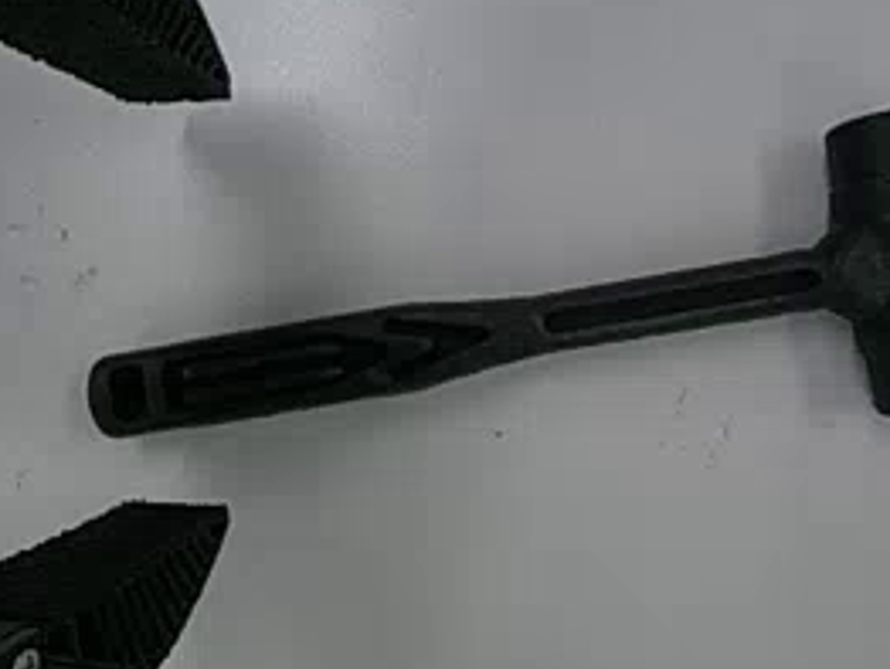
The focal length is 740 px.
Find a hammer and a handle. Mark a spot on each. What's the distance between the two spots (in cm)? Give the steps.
Hammer: pixel (874, 276), depth ≈ 16.7 cm
Handle: pixel (382, 351), depth ≈ 17.0 cm
Difference across the image ≈ 11.4 cm
Depth difference = 17.0 − 16.7 = 0.3 cm
Straight-line distance = √(difference across the image² + depth difference²) = √(11.4² + 0.3²) = 11.4 cm
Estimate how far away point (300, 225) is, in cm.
18.9
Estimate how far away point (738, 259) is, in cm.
18.6
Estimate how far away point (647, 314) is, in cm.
17.2
